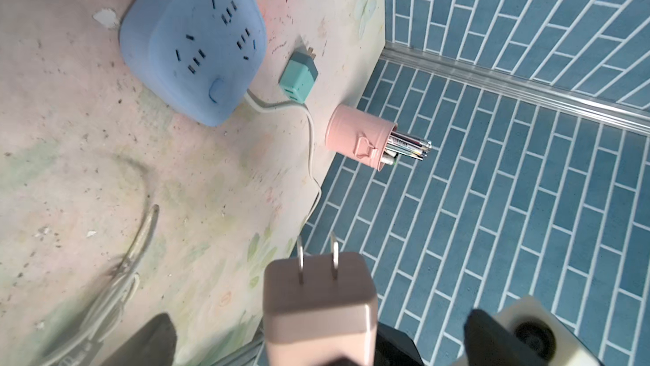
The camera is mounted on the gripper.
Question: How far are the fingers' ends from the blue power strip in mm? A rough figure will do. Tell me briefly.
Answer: About 172 millimeters.

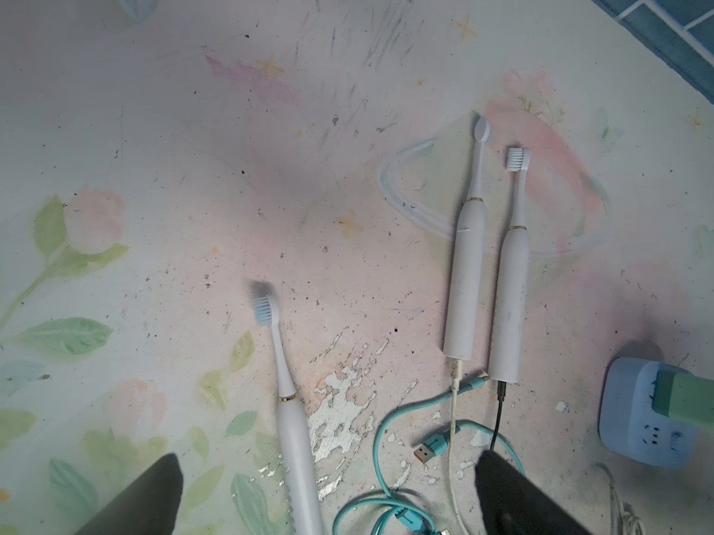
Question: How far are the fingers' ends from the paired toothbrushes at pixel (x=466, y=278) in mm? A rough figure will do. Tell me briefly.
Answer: About 218 millimeters.

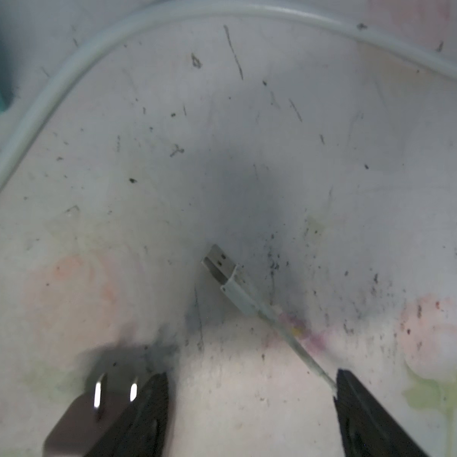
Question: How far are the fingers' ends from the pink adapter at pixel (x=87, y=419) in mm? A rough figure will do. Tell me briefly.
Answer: About 64 millimeters.

